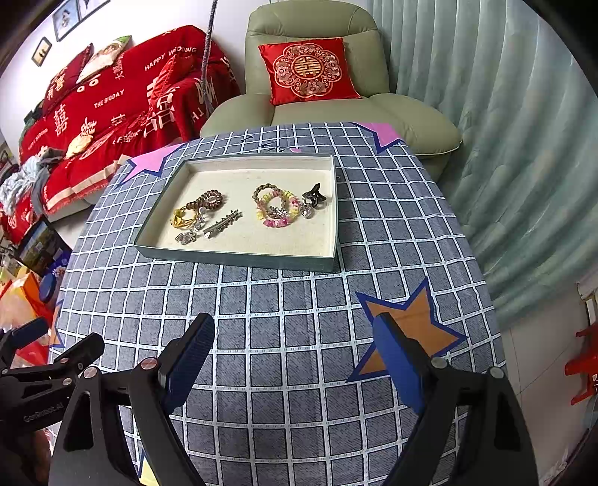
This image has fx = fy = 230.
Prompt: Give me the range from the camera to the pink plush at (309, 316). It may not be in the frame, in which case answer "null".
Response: null

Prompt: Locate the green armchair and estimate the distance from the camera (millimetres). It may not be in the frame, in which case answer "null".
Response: (318, 101), 831 millimetres

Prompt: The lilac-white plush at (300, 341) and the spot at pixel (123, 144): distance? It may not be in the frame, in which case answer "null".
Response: null

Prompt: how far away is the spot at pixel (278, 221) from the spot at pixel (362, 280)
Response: approx. 139 millimetres

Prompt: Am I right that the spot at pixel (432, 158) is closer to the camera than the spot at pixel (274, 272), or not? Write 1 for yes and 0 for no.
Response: 0

